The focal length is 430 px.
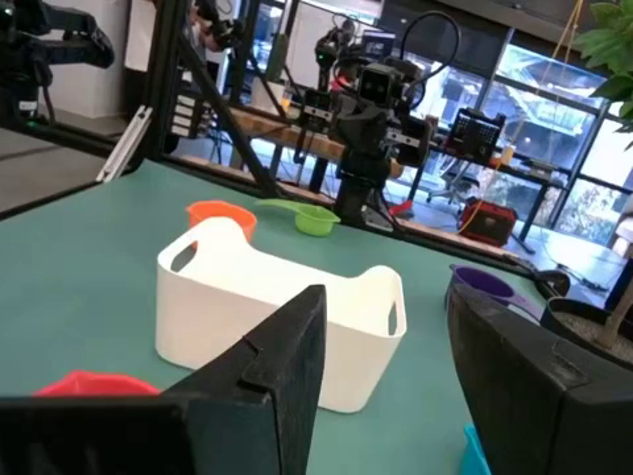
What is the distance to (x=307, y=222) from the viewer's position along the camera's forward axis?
2.479 feet

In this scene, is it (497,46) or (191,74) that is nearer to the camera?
(191,74)

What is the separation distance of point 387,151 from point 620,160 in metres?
3.989

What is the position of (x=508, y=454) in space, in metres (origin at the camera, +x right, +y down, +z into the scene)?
(0.034, 0.038, 0.073)

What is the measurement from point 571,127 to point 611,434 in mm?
4399

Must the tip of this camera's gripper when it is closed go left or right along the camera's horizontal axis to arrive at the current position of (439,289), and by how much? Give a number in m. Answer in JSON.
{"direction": "right", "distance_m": 0.179}

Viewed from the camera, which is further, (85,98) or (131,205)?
(85,98)

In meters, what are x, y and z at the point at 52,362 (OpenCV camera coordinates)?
(-0.195, 0.093, 0.335)

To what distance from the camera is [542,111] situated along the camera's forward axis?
369.3 cm

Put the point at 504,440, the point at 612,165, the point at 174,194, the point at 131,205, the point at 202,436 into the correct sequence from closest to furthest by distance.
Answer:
the point at 202,436 → the point at 504,440 → the point at 131,205 → the point at 174,194 → the point at 612,165

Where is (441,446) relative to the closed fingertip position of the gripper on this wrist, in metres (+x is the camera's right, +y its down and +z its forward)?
(0.084, 0.156, 0.241)

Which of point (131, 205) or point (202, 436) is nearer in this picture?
point (202, 436)

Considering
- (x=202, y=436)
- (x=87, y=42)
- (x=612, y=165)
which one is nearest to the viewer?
(x=202, y=436)

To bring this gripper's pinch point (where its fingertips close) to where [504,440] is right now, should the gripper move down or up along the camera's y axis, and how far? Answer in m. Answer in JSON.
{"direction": "down", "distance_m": 0.018}

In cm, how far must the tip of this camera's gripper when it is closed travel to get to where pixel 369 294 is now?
33.5

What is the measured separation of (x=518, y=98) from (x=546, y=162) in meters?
0.635

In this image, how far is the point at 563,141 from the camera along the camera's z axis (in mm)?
3712

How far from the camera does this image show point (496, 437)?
0.253 ft

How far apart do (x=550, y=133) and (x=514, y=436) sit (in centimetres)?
431.4

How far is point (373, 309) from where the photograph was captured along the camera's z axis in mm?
438

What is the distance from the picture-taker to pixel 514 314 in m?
0.082

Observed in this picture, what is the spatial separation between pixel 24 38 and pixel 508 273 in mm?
1010

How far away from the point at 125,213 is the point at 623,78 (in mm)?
623

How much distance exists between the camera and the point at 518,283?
0.857m

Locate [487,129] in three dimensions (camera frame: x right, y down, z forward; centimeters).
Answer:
(142.3, -89.5, 345.8)

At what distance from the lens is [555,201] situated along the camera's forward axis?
149.85 inches

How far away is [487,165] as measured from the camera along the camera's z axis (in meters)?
3.546
